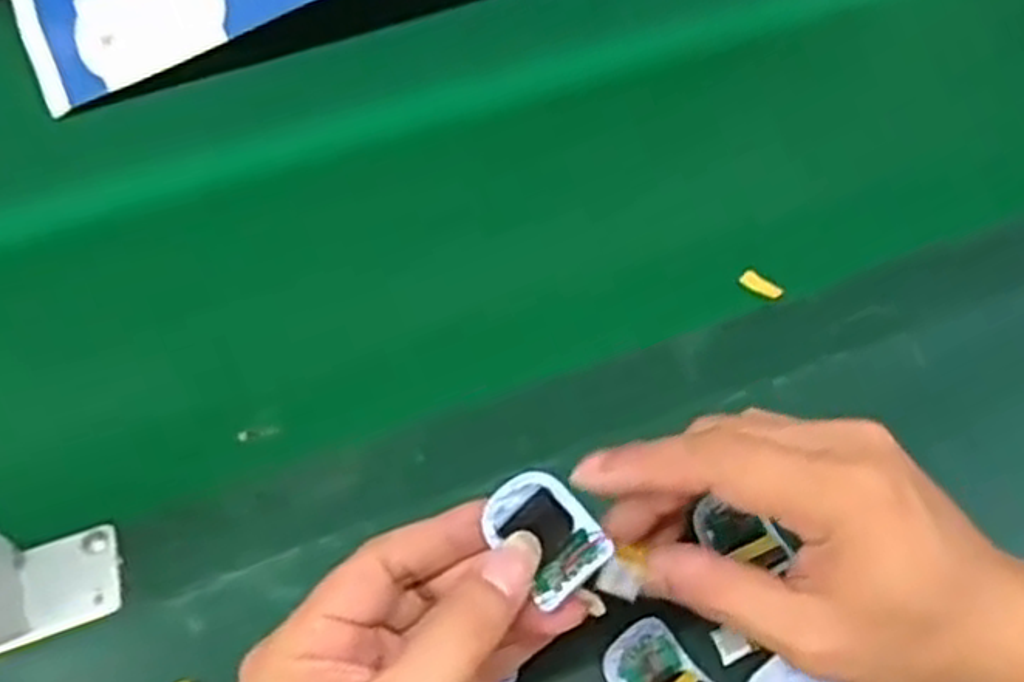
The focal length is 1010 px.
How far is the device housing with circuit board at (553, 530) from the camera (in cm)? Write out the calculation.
Opposite edges: (500, 486), (583, 588)
Physical size ≈ 4.3 cm
Apparent size = √((583 − 500)² + (588 − 486)²) = 132 px
Depth = focal length × physical size / apparent size = 1010 × 4.3 / 132 = 32.9 cm
